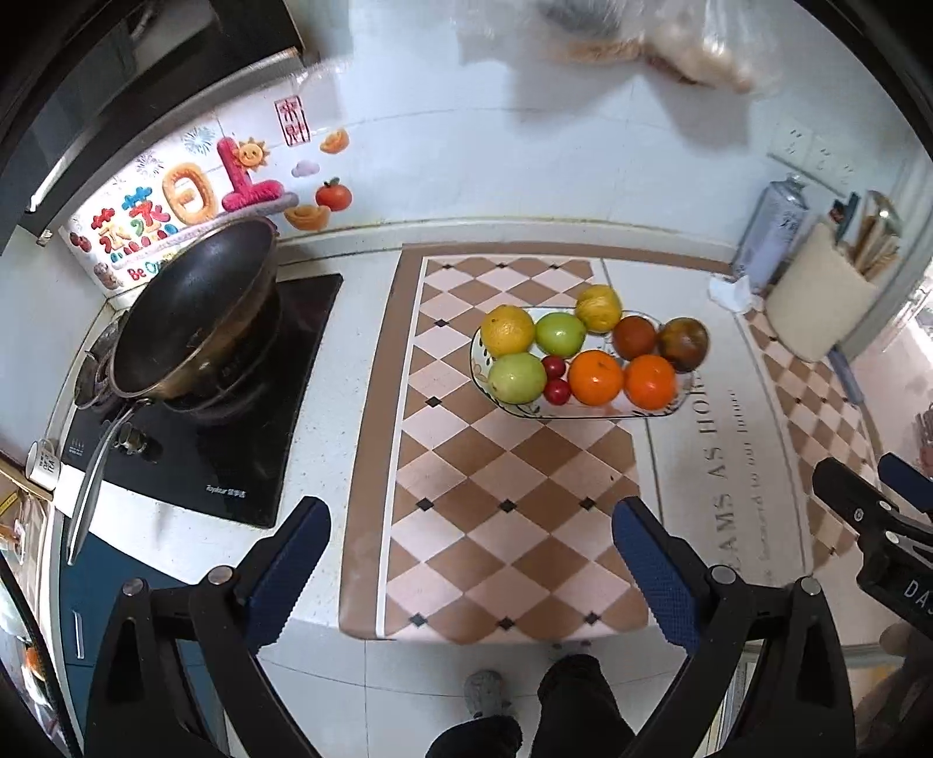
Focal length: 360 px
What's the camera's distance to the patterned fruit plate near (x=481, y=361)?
41 cm

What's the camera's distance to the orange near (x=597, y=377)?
36 cm

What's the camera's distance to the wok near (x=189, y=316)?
43 cm

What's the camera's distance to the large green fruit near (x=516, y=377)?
36 cm

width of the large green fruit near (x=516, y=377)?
6 cm

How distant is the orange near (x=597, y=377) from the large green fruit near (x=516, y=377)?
9 cm

